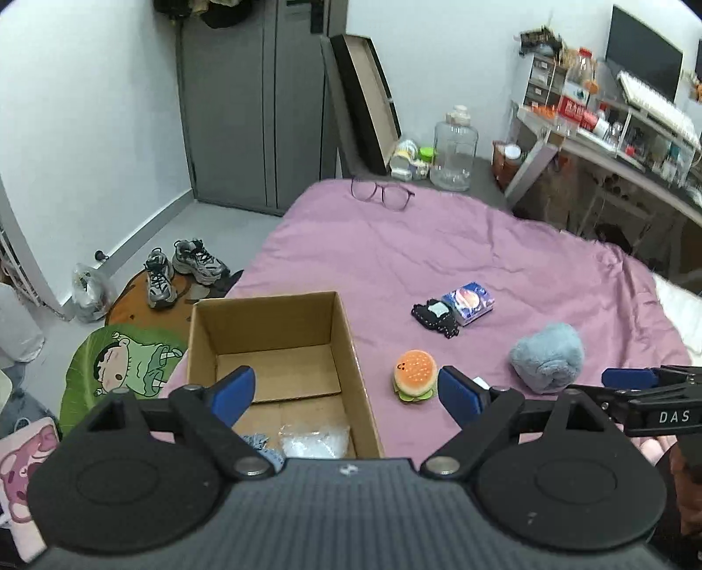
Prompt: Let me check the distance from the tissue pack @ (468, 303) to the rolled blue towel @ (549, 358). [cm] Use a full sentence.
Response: The straight-line distance between the tissue pack @ (468, 303) and the rolled blue towel @ (549, 358) is 16.0 cm.

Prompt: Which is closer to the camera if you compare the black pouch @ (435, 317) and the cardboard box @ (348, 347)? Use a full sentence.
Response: Measured from the camera, the closer of the black pouch @ (435, 317) and the cardboard box @ (348, 347) is the cardboard box.

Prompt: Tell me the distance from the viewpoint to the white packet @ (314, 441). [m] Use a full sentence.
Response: Seen from the camera, the white packet @ (314, 441) lies at a depth of 0.300 m.

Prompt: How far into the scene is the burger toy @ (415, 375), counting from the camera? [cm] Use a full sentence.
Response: From the viewpoint of this photo, the burger toy @ (415, 375) is 35.5 cm away.

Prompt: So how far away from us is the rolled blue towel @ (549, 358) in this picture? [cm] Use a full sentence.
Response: From the viewpoint of this photo, the rolled blue towel @ (549, 358) is 32.0 cm away.

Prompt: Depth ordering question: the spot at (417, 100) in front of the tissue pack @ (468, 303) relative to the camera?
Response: No.

